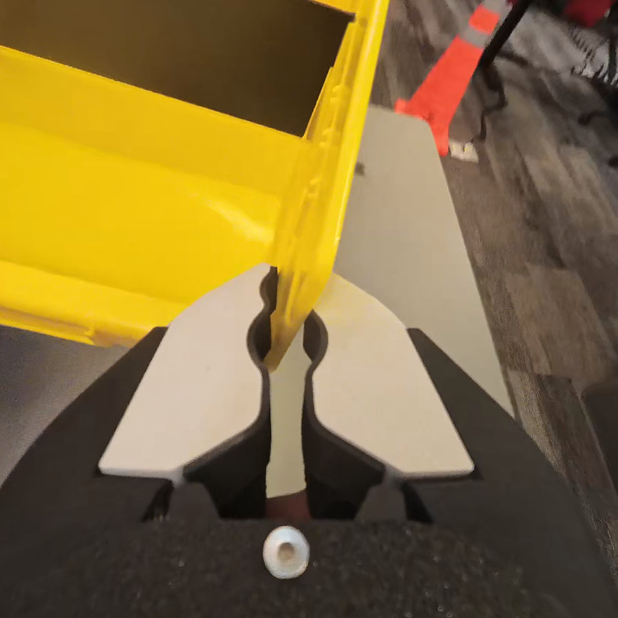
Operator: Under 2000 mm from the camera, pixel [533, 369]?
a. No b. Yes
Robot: b
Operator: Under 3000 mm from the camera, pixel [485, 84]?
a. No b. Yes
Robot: b
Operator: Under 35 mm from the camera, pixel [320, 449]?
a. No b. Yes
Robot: a
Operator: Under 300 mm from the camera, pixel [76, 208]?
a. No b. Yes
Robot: b
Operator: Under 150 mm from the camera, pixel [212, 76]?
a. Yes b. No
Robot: b
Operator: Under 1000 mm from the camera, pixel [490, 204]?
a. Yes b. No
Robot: b
